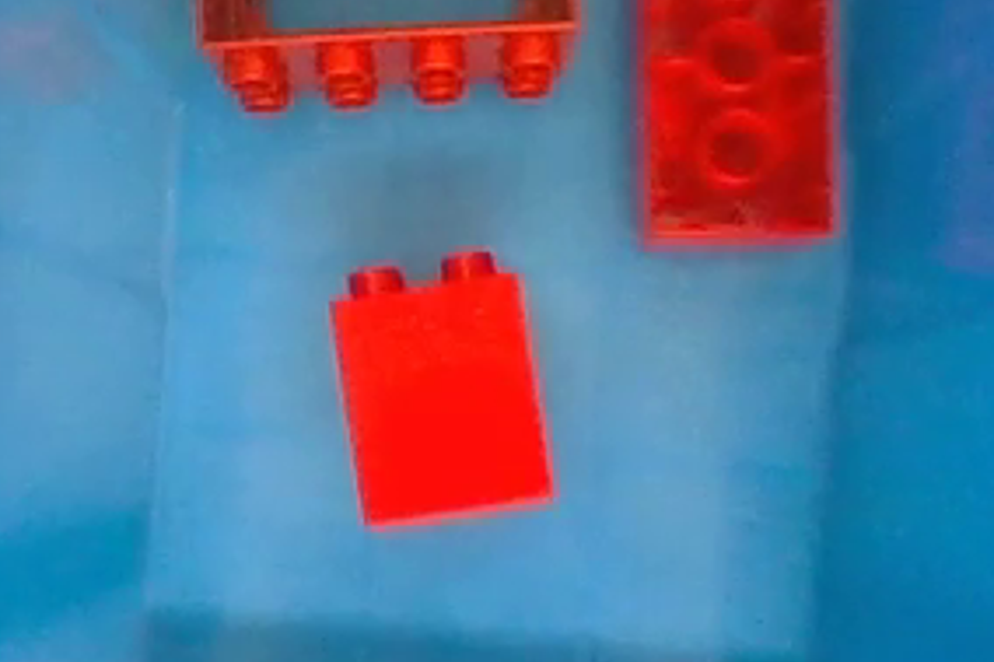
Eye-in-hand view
**Horizontal direction for moving the small red brick at (446, 390) to the red flat brick at (733, 47)? (left/right)**
Right

**Fingers open to 6 centimeters. Is the small red brick at (446, 390) too wide for them?**
No

**To put the small red brick at (446, 390) at the red flat brick at (733, 47), which way in the frame must it move? Answer with up or down.**
Up

